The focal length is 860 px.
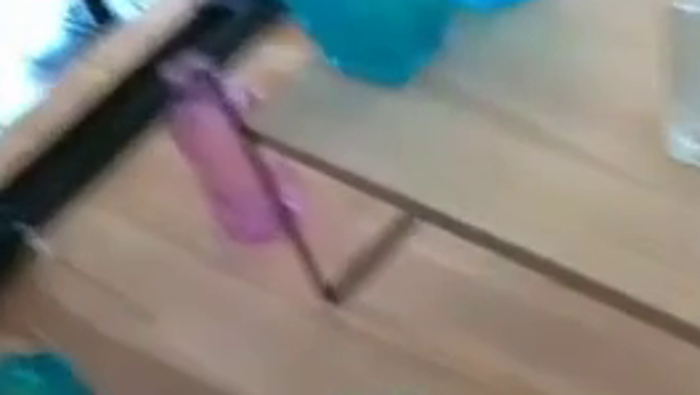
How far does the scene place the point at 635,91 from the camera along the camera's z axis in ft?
1.213

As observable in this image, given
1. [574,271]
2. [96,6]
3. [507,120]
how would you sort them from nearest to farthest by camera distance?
[574,271] → [507,120] → [96,6]

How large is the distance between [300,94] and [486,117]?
103mm

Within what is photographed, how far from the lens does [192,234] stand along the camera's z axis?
627 mm

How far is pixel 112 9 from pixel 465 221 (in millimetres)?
2676

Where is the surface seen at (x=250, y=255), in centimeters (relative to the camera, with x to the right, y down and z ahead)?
(-6.9, 4.1, 59.1)

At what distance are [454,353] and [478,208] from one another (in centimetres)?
15.5

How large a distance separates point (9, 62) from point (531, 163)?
109.64 inches

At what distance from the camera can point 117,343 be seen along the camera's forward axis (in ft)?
1.864

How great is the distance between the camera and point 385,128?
404 mm

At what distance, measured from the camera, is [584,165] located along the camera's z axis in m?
0.348

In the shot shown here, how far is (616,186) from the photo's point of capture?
33.6cm

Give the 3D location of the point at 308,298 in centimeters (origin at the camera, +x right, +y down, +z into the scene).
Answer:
(-2.7, 6.5, 54.6)

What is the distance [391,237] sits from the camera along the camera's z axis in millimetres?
562

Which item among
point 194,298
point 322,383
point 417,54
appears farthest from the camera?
point 194,298

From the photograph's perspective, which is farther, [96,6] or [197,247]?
[96,6]

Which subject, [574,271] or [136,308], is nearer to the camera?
[574,271]

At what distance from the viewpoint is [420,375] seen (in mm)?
478

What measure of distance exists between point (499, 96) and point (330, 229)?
0.218 m

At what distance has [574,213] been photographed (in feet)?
1.091

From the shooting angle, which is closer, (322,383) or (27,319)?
(322,383)

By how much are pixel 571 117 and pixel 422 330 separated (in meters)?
0.178

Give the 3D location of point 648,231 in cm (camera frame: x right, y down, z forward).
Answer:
(10.7, 1.3, 31.6)
